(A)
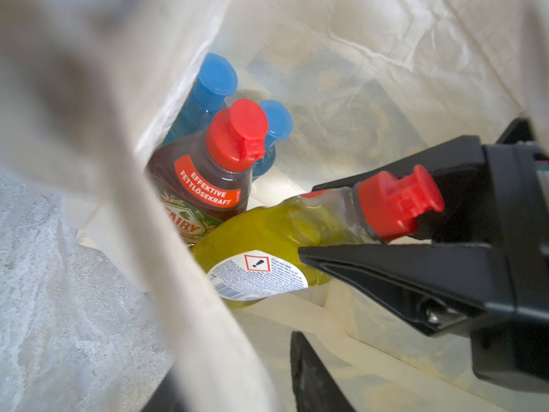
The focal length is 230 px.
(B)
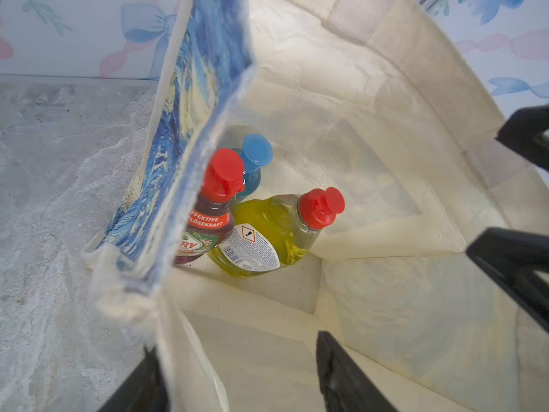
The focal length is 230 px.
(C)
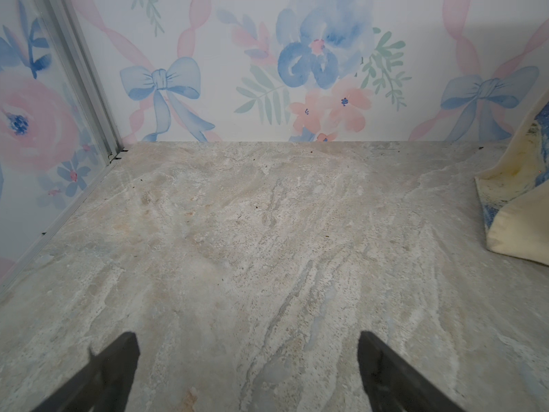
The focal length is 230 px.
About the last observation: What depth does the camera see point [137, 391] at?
5.8 in
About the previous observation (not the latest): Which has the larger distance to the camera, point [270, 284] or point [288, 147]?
point [270, 284]
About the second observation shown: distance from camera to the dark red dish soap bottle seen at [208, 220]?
6.3 in
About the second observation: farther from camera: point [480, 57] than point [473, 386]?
yes
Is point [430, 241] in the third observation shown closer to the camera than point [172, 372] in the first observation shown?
no
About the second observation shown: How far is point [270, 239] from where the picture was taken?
9.1 in
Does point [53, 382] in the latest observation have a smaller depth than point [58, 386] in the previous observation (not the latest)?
yes
